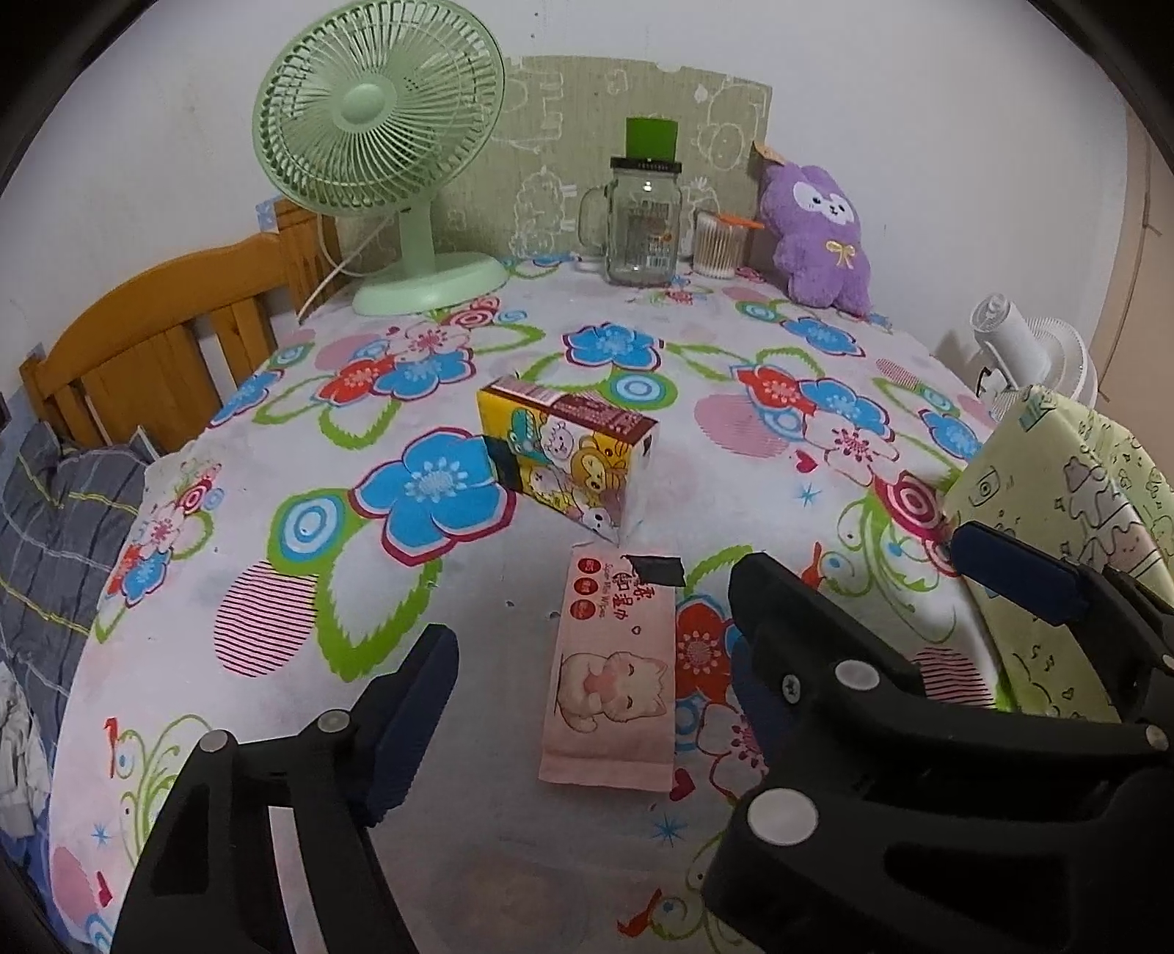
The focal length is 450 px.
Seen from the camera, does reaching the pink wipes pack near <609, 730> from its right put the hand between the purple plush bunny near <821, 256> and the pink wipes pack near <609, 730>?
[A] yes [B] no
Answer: [A]
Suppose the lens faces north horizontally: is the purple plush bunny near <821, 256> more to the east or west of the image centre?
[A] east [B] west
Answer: [A]
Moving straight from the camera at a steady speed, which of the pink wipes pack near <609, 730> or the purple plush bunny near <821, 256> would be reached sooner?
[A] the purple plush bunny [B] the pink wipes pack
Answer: [B]
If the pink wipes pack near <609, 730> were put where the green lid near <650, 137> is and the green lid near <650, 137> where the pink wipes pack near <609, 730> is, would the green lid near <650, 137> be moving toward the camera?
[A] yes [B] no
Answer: [A]
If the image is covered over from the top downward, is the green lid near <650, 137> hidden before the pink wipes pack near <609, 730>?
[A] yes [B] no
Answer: [A]
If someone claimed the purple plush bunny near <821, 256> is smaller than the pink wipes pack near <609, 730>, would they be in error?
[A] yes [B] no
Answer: [A]
